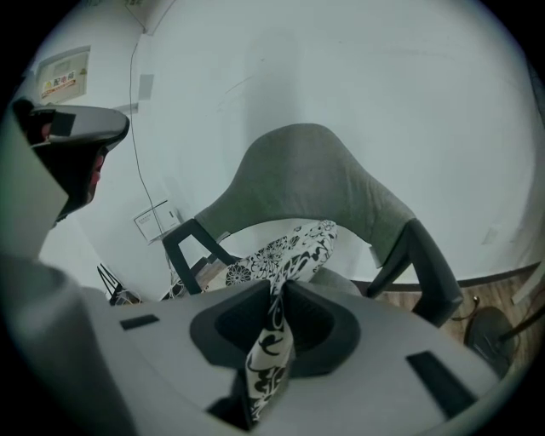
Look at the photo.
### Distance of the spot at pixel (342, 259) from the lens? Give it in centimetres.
52.3 cm.

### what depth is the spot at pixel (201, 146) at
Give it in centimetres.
Roughly 54.7 cm from the viewpoint.

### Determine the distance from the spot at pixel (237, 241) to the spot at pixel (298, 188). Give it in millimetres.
My estimate is 525 mm.

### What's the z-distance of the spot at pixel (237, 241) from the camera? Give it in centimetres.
It's about 73.1 cm away.

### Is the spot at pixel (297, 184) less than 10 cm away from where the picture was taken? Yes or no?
No.

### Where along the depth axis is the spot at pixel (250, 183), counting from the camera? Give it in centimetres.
The spot at pixel (250, 183) sits about 39.0 cm away.

